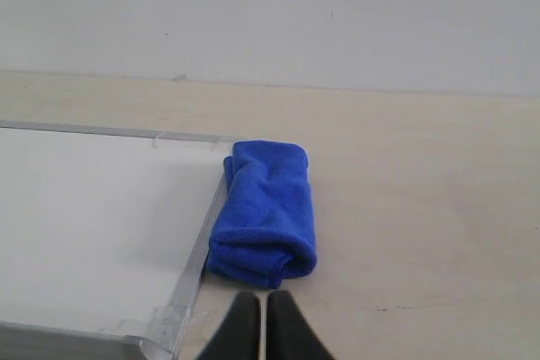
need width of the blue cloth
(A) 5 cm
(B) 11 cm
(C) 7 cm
C
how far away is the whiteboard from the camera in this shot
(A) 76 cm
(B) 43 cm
B
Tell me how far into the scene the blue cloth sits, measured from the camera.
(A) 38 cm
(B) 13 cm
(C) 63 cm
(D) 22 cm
A
